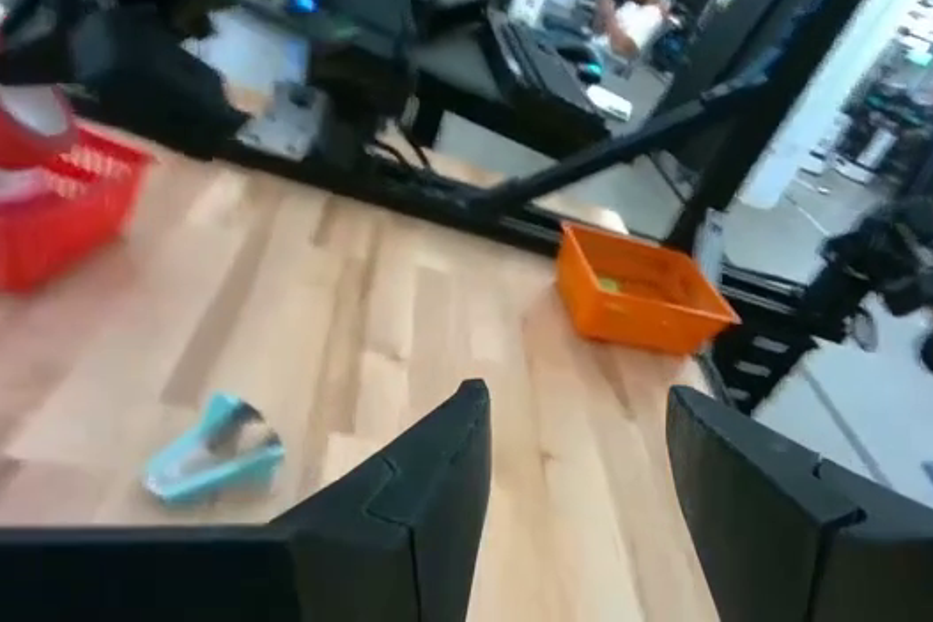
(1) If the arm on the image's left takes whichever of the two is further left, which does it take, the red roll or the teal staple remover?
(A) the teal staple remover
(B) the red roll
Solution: (B)
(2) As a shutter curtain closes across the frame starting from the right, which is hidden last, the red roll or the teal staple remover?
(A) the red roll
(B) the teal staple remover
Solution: (A)
